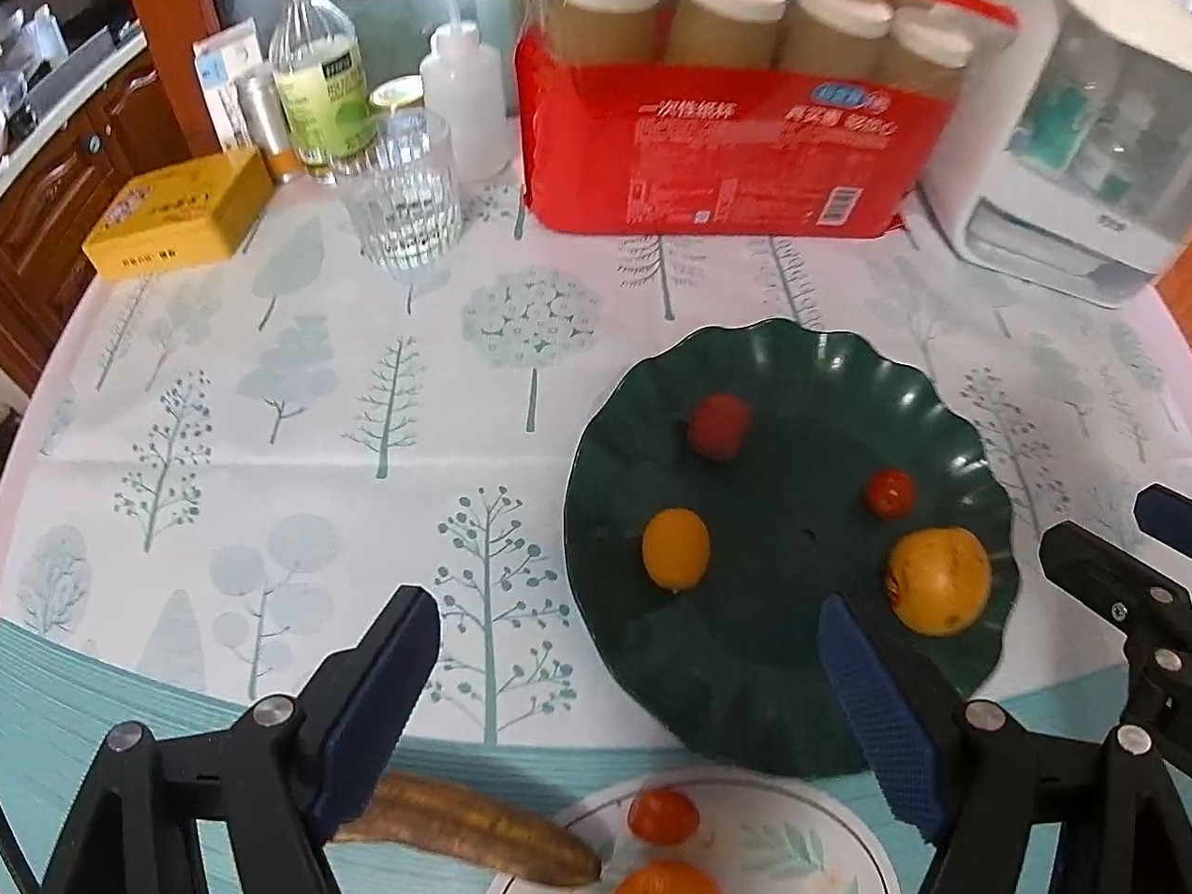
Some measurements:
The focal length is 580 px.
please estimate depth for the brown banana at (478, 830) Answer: about 7.3 inches
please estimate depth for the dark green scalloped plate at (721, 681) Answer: about 9.5 inches
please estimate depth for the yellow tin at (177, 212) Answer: about 13.3 inches
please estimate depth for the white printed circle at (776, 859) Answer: about 8.2 inches
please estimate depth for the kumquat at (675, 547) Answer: about 9.8 inches
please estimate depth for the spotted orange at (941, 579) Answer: about 8.7 inches
